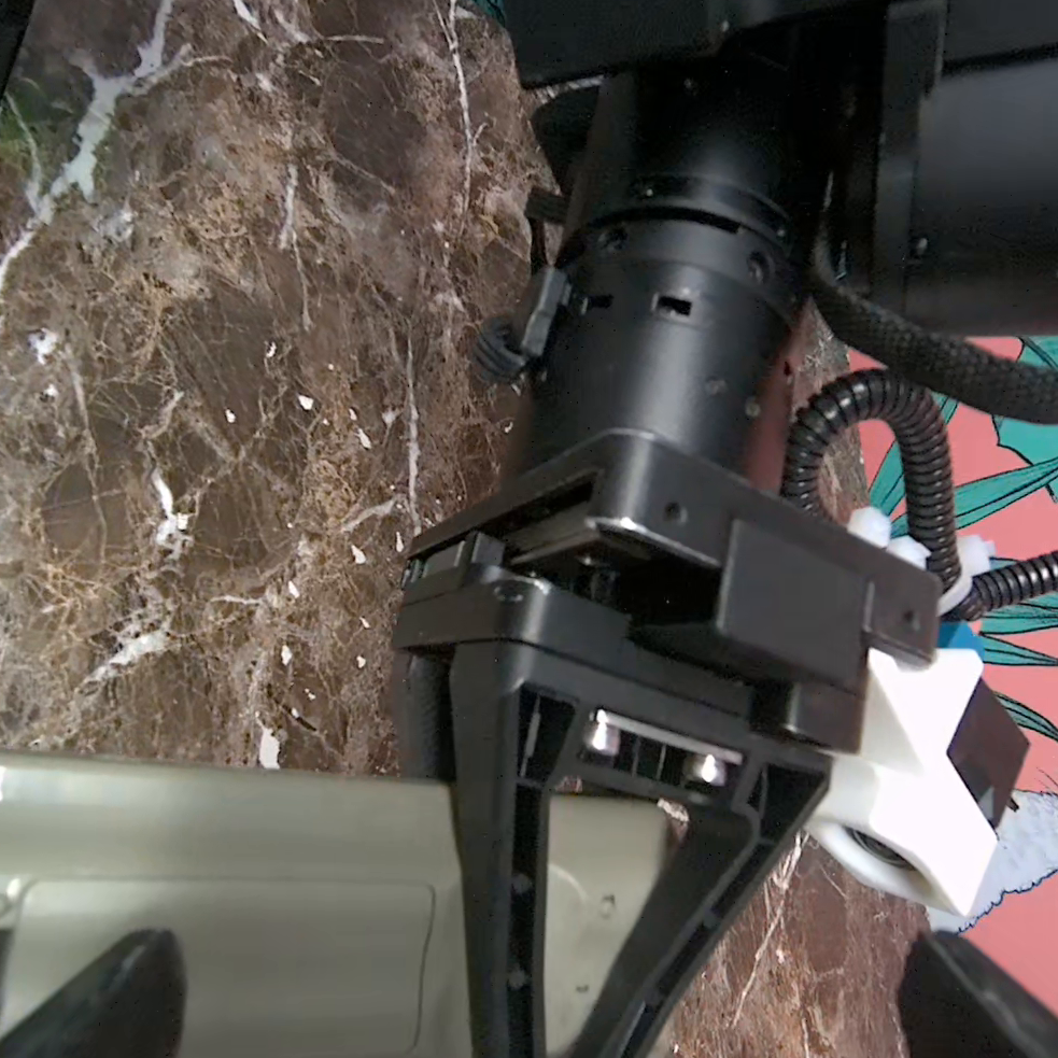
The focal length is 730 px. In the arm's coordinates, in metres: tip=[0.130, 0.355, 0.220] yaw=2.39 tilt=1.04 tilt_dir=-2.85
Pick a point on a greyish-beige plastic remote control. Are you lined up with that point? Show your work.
Greyish-beige plastic remote control: at (238, 897)
Spot straight below the gripper: (415, 956)
Error right in the picture ≈ -0.026 m
Error up in the picture ≈ 0.009 m
Picture right, in the arm's axes = (cos(yaw), sin(yaw)) = (cos(2.39), sin(2.39)) = (-0.731, 0.683)
Picture up, in the arm's axes = (-sin(yaw), cos(yaw)) = (-0.683, -0.731)
Move = error right × picture right + error up × picture up = -0.026 × (-0.731, 0.683) + 0.009 × (-0.683, -0.731) = (0.013, -0.024) m
Goal = tip + move = (0.130, 0.355) + (0.013, -0.024) = (0.143, 0.331) m
Distance to move = √(0.013² + (-0.024)²) = 0.027 m
Lined up (within 0.02 m)? 0.027 ≥ 0.02, so no
